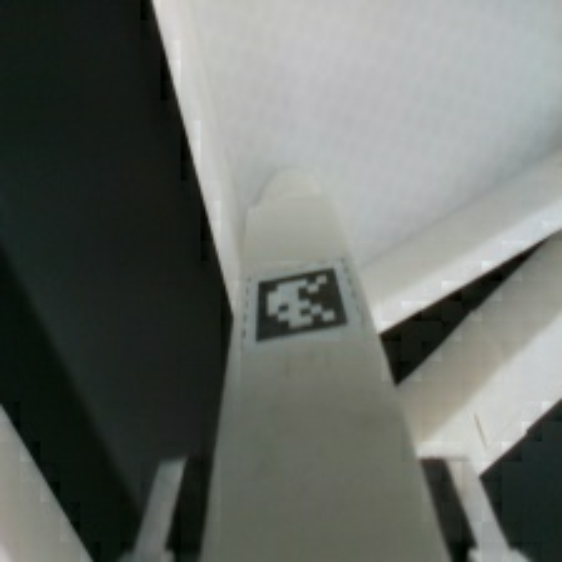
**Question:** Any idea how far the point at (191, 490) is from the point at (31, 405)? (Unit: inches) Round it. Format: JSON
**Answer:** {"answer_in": 6}

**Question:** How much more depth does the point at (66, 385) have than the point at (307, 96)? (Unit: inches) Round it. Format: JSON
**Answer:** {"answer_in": 1}

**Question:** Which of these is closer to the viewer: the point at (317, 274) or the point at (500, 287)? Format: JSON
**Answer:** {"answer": "point at (317, 274)"}

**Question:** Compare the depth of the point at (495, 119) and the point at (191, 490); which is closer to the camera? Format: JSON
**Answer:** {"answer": "point at (191, 490)"}

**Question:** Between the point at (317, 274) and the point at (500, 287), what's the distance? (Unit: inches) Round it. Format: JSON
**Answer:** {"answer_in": 5}

